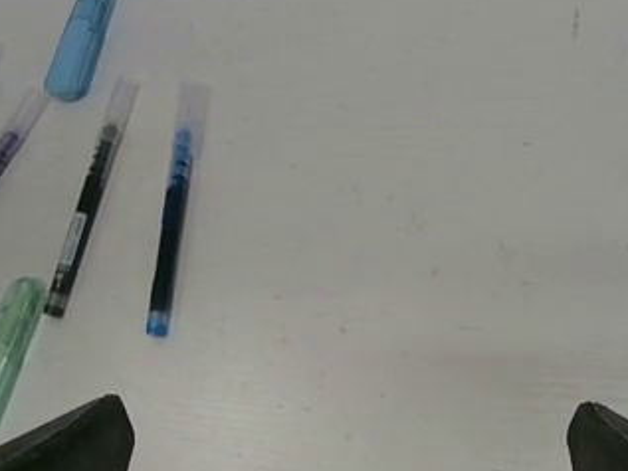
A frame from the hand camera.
Q: What depth would a depth sensor at the camera report for the surface at column 100, row 4? [cm] Answer in JSON.
A: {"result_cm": 50.0}
Q: What depth would a depth sensor at the camera report for the surface at column 389, row 99? [cm] Answer in JSON.
A: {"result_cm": 38.3}
Q: What depth would a depth sensor at the camera report for the surface at column 365, row 149? [cm] Answer in JSON.
A: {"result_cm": 37.9}
Q: What depth would a depth sensor at the camera report for the surface at column 434, row 6? [cm] Answer in JSON.
A: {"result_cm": 39.3}
Q: What depth would a depth sensor at the camera report for the surface at column 561, row 147? [cm] Answer in JSON.
A: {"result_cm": 33.2}
Q: What depth would a depth sensor at the camera report for the surface at column 551, row 82? [cm] Answer in JSON.
A: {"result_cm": 34.7}
Q: What's the z-distance of the surface at column 24, row 252 from the camera? [cm] Answer in JSON.
A: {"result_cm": 46.0}
Q: Can you measure the surface at column 561, row 147 to the surface at column 365, row 149? [cm] Answer in JSON.
A: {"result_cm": 9.4}
